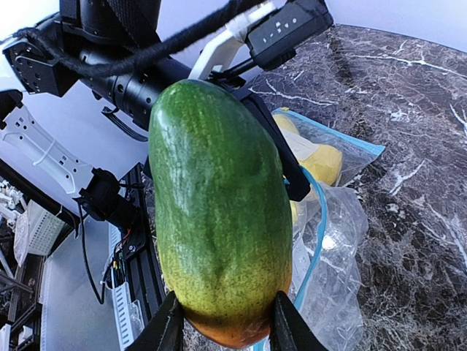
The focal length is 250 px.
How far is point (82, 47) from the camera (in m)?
0.16
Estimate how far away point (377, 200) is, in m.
0.27
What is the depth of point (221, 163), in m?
0.07
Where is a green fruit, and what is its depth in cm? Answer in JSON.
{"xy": [224, 217], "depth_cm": 7.5}
